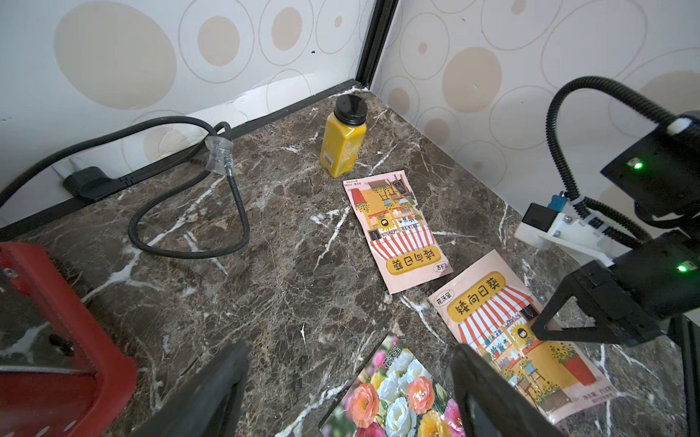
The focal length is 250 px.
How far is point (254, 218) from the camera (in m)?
0.318
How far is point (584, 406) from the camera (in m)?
0.275
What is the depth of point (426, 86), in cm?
51.7
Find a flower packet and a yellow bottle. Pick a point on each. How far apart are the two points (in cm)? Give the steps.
Flower packet: pixel (409, 257), depth ≈ 34.1 cm
Yellow bottle: pixel (346, 128), depth ≈ 31.6 cm
Difference in the image plane ≈ 18.2 cm
Depth difference = 34.1 - 31.6 = 2.5 cm
Straight-line distance = √(difference in the image plane² + depth difference²) = √(18.2² + 2.5²) = 18.4 cm
